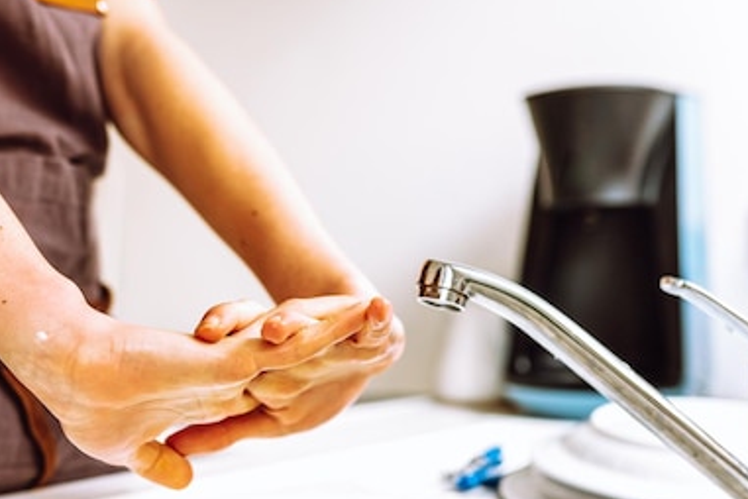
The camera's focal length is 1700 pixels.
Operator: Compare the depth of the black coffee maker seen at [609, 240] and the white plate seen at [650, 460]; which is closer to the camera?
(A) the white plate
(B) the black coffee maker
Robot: A
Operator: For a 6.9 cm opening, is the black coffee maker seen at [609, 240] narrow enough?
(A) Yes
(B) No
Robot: B
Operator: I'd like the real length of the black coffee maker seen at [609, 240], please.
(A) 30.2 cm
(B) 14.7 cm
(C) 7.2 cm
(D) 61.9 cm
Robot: A
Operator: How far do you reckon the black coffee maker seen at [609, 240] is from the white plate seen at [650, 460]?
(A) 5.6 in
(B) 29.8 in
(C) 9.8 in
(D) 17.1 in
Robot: D
